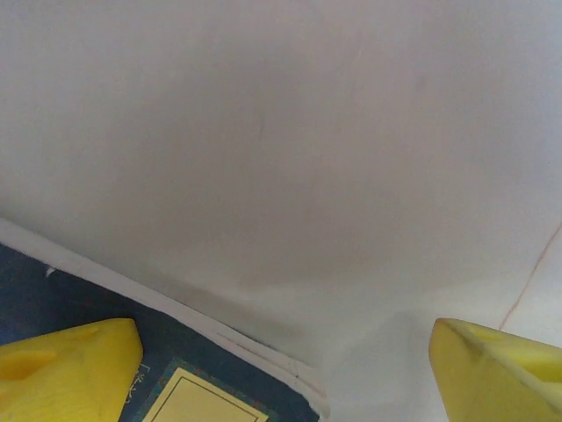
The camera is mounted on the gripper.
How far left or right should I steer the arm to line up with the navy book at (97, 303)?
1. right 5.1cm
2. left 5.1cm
2. left 5.1cm
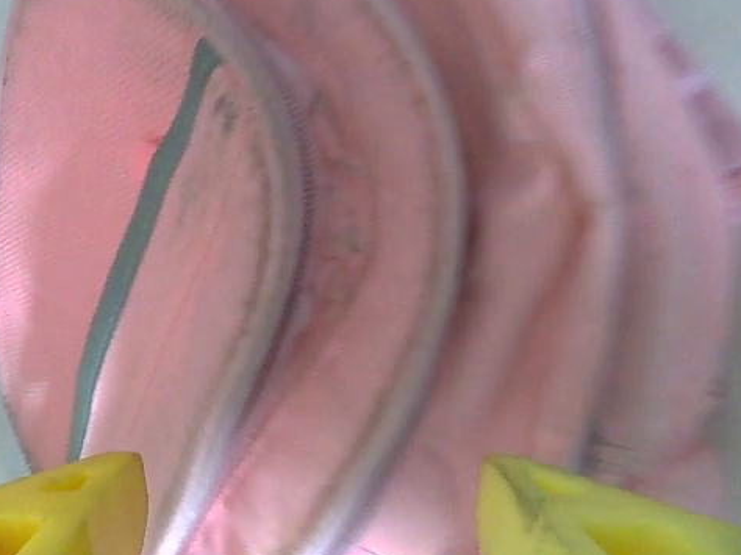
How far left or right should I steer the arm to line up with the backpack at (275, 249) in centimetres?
Left 0.8cm.
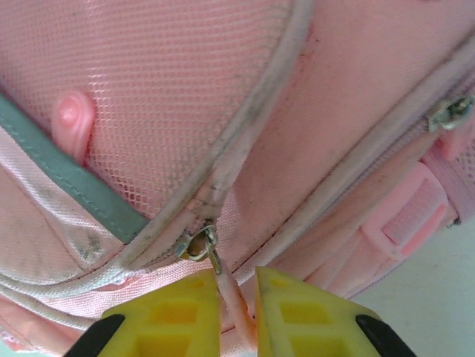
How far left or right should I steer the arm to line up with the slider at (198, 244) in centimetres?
Left 1.2cm.
